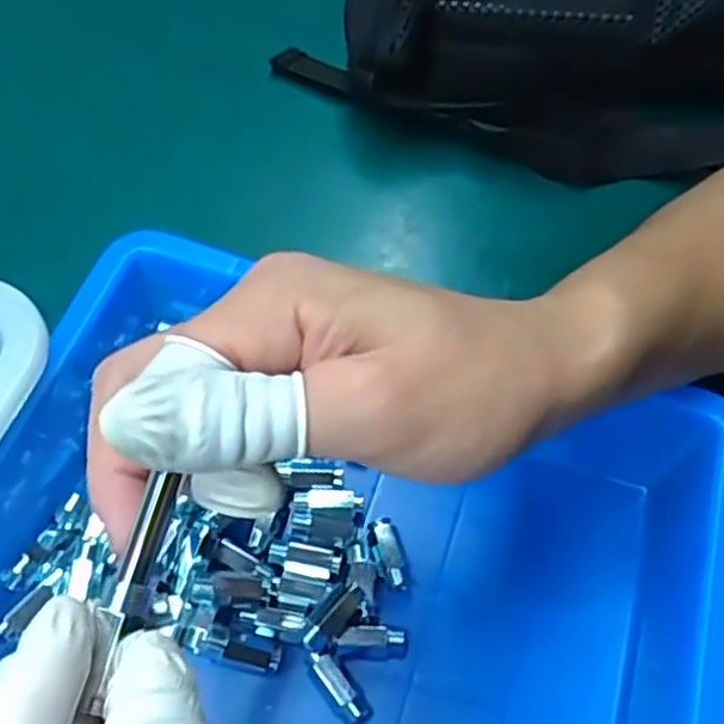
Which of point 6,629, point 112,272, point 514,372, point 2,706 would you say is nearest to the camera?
point 2,706

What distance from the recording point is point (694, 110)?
421 millimetres

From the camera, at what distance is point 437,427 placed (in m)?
0.175

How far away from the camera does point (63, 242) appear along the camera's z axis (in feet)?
3.476

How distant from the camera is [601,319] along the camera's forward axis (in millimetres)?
211

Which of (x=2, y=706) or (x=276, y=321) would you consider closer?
(x=2, y=706)

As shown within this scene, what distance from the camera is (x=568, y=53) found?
40.7cm

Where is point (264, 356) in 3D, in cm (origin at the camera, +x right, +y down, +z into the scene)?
(-2.3, -0.1, 18.4)

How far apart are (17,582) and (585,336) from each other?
202 millimetres

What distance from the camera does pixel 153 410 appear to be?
0.161 meters

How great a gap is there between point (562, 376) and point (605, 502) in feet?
0.405

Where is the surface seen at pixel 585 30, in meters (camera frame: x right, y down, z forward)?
(0.113, -0.167, 0.402)

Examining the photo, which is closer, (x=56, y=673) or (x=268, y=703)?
(x=56, y=673)

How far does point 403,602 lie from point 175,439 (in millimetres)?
156

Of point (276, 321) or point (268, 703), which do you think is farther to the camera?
point (268, 703)

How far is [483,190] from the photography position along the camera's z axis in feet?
1.343

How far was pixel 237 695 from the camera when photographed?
270 millimetres

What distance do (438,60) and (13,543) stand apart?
1.003 feet

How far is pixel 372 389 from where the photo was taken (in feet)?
0.555

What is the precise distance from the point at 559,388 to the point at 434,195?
0.763 ft

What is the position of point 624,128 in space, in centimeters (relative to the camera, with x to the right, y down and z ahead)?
(13.9, -12.3, 41.7)

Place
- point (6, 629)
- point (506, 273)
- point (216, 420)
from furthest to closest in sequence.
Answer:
point (506, 273) → point (6, 629) → point (216, 420)

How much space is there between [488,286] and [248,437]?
0.242 metres
